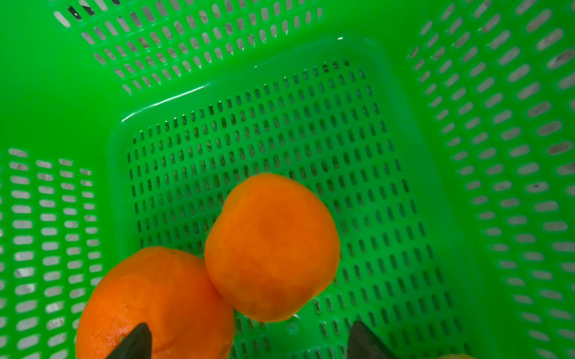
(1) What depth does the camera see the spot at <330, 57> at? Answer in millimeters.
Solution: 174 millimeters
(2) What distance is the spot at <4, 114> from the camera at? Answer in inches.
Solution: 4.3 inches
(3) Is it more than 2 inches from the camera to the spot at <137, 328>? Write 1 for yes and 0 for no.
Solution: 1
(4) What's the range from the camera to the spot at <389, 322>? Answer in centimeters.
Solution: 14.5 centimeters
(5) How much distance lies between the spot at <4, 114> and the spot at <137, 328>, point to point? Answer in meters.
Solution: 0.122 meters
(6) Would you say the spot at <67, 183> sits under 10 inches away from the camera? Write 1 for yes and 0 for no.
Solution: 1
